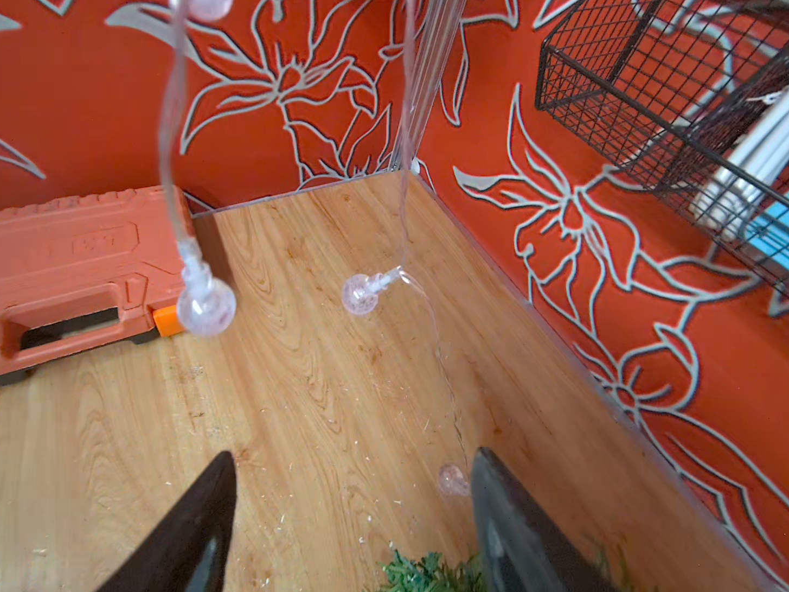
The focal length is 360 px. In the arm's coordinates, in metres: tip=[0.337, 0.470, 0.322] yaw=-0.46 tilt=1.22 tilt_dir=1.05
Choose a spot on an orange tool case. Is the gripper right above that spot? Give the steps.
Orange tool case: at (28, 285)
Spot straight below the gripper: (296, 576)
Offset right in the picture ≈ -0.303 m
Offset up in the picture ≈ 0.205 m
Picture right, in the arm's axes = (cos(yaw), sin(yaw)) = (cos(-0.46), sin(-0.46)) = (0.896, -0.444)
Picture up, in the arm's axes = (-sin(yaw), cos(yaw)) = (0.444, 0.896)
Move = offset right × picture right + offset up × picture up = -0.303 × (0.896, -0.444) + 0.205 × (0.444, 0.896) = (-0.180, 0.318) m
Target = tip + move = (0.337, 0.470) + (-0.180, 0.318) = (0.157, 0.788) m
Length of the move = √((-0.180)² + 0.318²) = 0.365 m
Lined up (within 0.02 m)? 0.365 ≥ 0.02, so no
